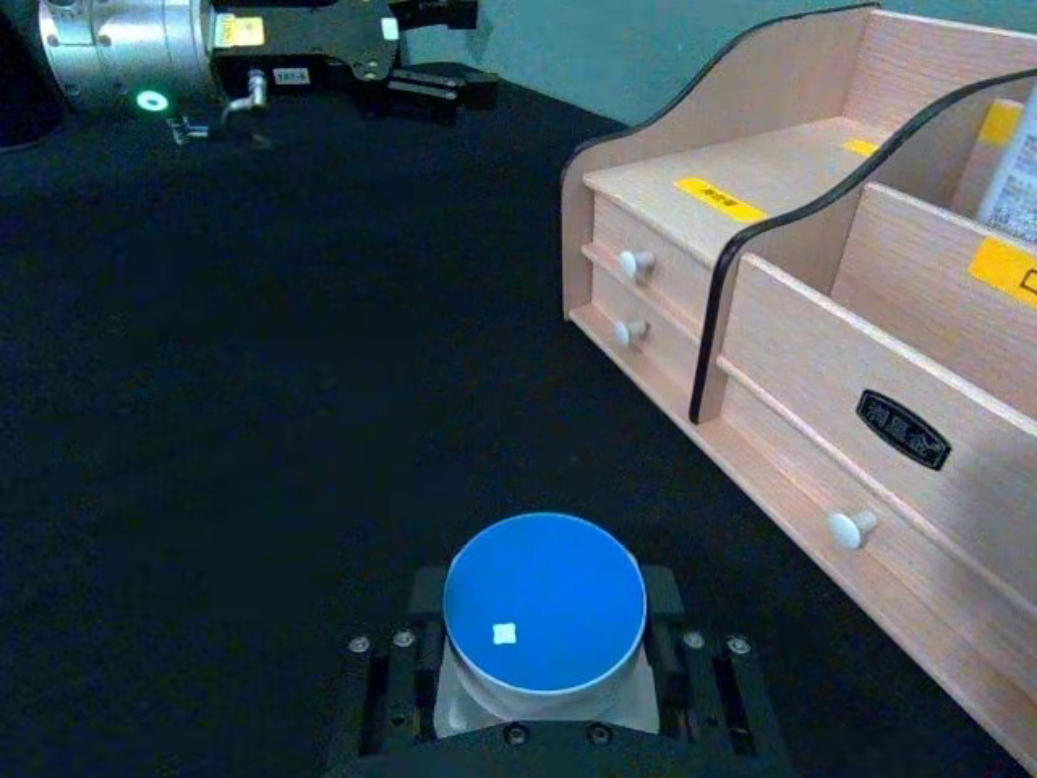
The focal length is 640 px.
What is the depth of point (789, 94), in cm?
33.8
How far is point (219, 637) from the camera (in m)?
0.222
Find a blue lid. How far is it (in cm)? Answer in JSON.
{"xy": [545, 607], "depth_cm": 14.8}
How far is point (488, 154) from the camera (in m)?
0.565
